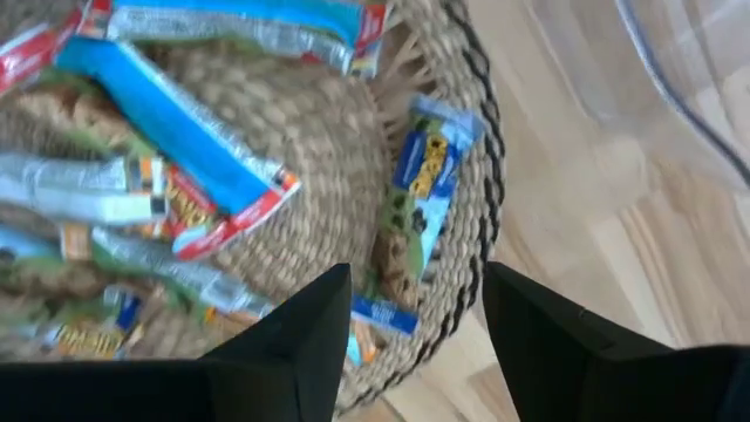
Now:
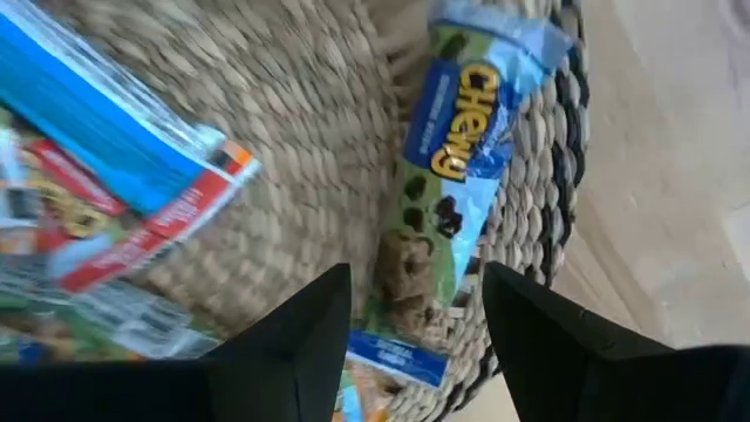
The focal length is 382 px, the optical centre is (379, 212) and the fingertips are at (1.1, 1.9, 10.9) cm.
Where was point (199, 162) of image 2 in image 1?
[265, 182]
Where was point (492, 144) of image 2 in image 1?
[445, 177]
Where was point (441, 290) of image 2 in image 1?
[414, 267]
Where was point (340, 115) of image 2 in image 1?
[353, 157]
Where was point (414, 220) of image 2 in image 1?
[398, 222]
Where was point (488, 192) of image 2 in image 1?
[443, 205]
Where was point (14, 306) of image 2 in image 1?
[139, 273]
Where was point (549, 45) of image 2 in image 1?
[475, 126]
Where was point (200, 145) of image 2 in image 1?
[267, 172]
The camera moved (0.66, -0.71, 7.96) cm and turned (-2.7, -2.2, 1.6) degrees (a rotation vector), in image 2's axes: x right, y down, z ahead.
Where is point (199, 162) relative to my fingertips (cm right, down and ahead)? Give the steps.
In image 1: (265, 182)
Lens distortion: small
Without the rotation = (265, 182) rotated by (2.7, 2.2, -1.6) degrees = (279, 167)
Disparity in x = 279 - 199 = 80 px
Pixels from centre = 279 - 379 = -100 px
Depth = (focal length × move right - pixels from centre × move ahead) / disparity = (382 × 0.66 - (-100) × 7.96) / 80 = (252.12 - (-796)) / 80 = 1048.12 / 80 = 13.1 cm
Right of the camera = (x - centre x) × depth / focal length = (199 - 379) × 13.1 / 382 = -6.2 cm
Down from the camera = (y - centre y) × depth / focal length = (162 - 212) × 13.1 / 382 = -1.7 cm
Offset = (right, down, depth) - fingertips = (-6.2, -1.7, 13.1) - (1.1, 1.9, 10.9) = (-7.3, -3.6, 2.2) cm
Would the fingertips close on that exact spot? no
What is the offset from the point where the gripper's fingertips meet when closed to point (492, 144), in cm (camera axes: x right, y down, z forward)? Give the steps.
In image 1: (445, 177)
Lens distortion: small
Without the rotation = (445, 177) rotated by (2.7, 2.2, -1.6) degrees = (459, 156)
Disparity in x = 459 - 492 = -33 px
Pixels from centre = 459 - 379 = 80 px
Depth = (focal length × move right - pixels from centre × move ahead) / disparity = (382 × 0.66 - 80 × 7.96) / (-33) = (252.12 - 636.8) / (-33) = -384.68 / (-33) = 11.7 cm
Right of the camera = (x - centre x) × depth / focal length = (492 - 379) × 11.7 / 382 = 3.5 cm
Down from the camera = (y - centre y) × depth / focal length = (144 - 212) × 11.7 / 382 = -2.1 cm
Offset = (right, down, depth) - fingertips = (3.5, -2.1, 11.7) - (1.1, 1.9, 10.9) = (2.4, -4.0, 0.8) cm
Would the fingertips close on that exact spot? no
